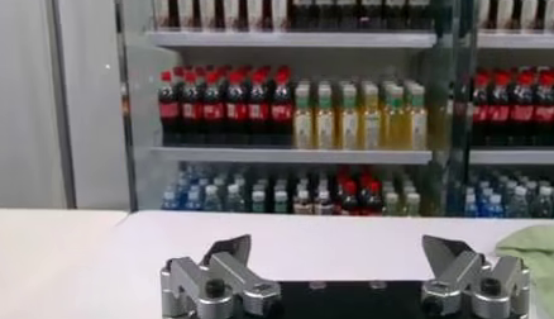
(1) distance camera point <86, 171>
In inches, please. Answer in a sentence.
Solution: The camera is separated from point <86, 171> by 81.3in.
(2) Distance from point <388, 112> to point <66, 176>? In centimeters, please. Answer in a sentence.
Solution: Between point <66, 176> and point <388, 112>, the distance is 154.5cm.
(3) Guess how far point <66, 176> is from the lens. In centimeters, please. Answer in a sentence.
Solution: Seen from the camera, point <66, 176> lies at a depth of 203.8cm.
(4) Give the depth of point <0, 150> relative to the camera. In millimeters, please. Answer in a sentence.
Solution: Looking through the camera, point <0, 150> is about 2073mm away.
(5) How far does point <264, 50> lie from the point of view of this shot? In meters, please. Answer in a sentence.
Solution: Point <264, 50> has a depth from the camera of 1.554m.
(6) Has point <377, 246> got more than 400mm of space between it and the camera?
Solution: Yes
